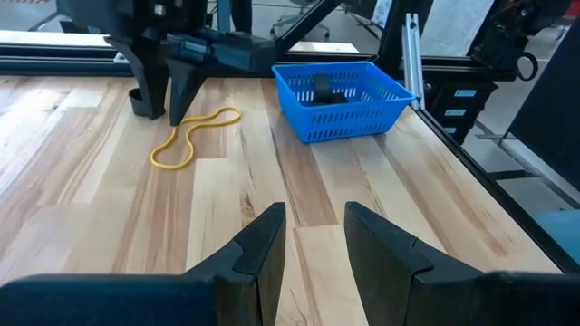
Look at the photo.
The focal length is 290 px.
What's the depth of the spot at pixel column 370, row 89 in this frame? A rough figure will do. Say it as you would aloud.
seventeen inches
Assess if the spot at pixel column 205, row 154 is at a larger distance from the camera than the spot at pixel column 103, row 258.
yes
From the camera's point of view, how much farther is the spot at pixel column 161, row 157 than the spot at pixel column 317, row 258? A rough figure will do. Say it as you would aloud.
three inches
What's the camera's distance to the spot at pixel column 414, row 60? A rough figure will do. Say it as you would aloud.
eighteen inches
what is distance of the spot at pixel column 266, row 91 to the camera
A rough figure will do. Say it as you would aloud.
eighteen inches
